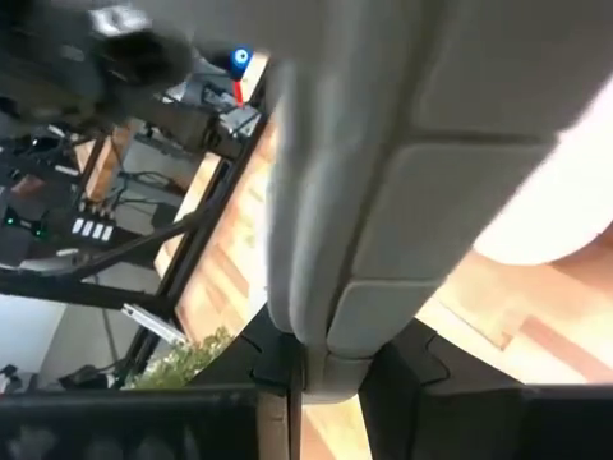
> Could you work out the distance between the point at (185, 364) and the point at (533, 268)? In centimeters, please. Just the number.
37
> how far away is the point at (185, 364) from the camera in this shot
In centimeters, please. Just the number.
46
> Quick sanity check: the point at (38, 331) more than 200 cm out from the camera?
Yes.
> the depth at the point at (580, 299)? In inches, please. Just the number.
14
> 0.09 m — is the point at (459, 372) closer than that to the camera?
Yes.
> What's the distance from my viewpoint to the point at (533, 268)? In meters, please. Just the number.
0.38
